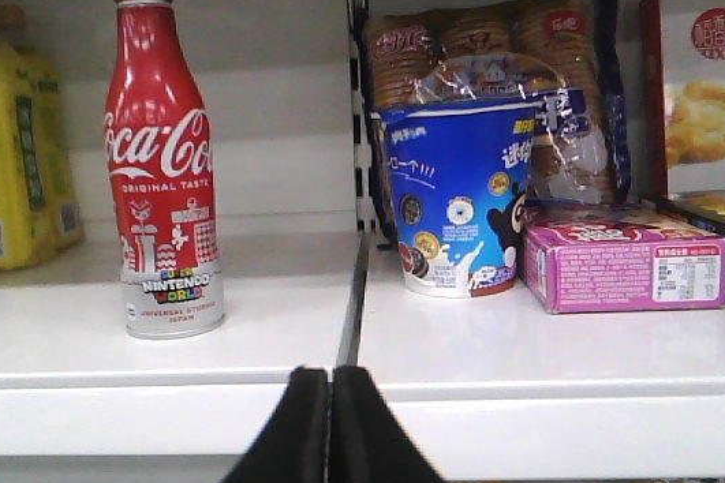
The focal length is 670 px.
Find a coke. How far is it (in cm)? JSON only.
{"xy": [157, 126], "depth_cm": 32.2}
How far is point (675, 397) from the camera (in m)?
0.250
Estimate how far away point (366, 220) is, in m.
0.623
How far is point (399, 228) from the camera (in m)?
0.397
